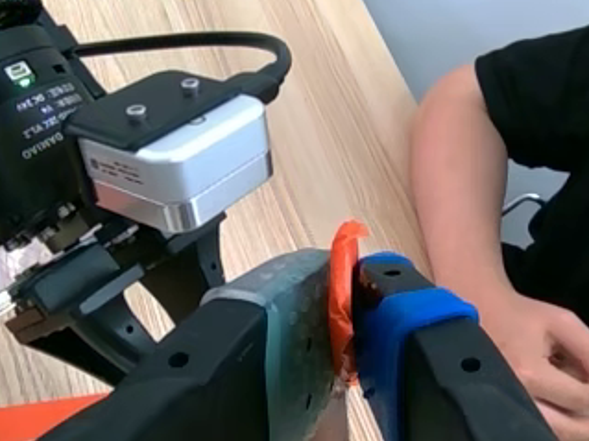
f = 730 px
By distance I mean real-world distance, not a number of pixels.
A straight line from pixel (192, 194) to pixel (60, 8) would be 42.8 cm long.
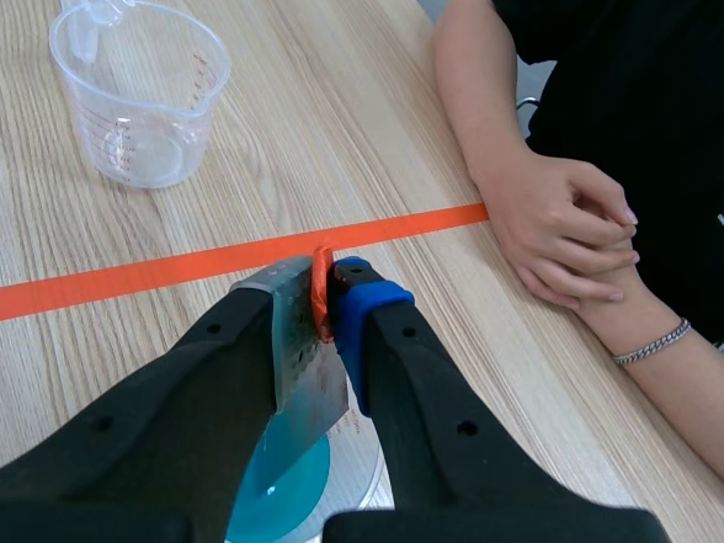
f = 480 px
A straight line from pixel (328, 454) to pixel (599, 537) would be 22.3 cm long.
